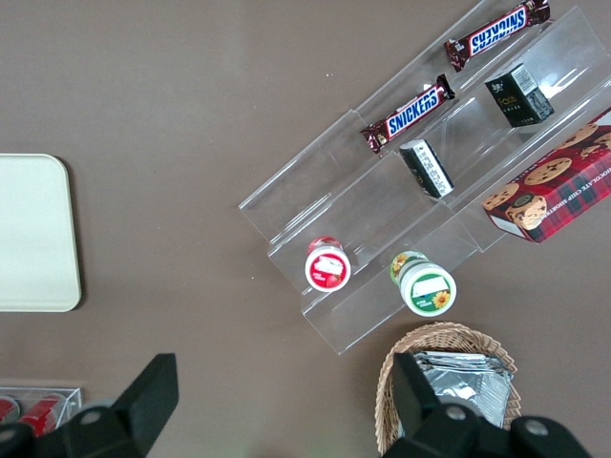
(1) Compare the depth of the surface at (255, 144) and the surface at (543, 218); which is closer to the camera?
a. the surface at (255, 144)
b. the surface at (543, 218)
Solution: b.
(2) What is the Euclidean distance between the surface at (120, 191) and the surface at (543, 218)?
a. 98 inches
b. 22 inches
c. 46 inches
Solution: b.
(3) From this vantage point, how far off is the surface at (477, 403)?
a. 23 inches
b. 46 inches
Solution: a.
